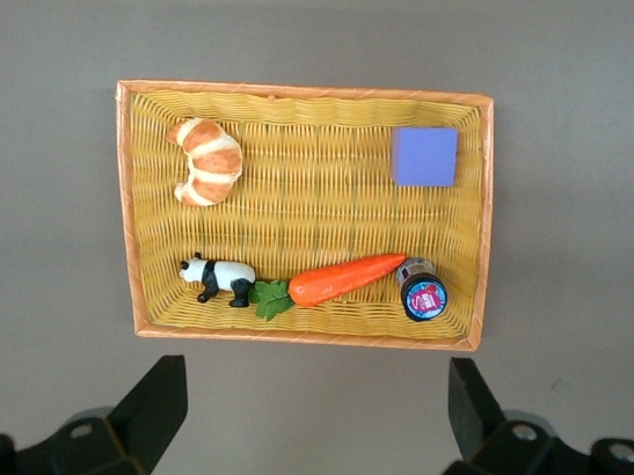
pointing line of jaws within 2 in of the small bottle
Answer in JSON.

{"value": false}

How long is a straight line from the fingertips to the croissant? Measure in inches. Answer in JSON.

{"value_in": 14.5}

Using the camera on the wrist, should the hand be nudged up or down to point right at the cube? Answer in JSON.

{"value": "up"}

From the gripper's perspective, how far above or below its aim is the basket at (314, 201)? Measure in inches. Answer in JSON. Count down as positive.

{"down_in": -1.8}

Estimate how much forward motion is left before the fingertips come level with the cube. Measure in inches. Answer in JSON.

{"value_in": 12.4}

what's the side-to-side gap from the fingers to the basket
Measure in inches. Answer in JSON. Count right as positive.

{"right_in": -1.1}

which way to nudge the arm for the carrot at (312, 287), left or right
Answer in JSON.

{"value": "left"}

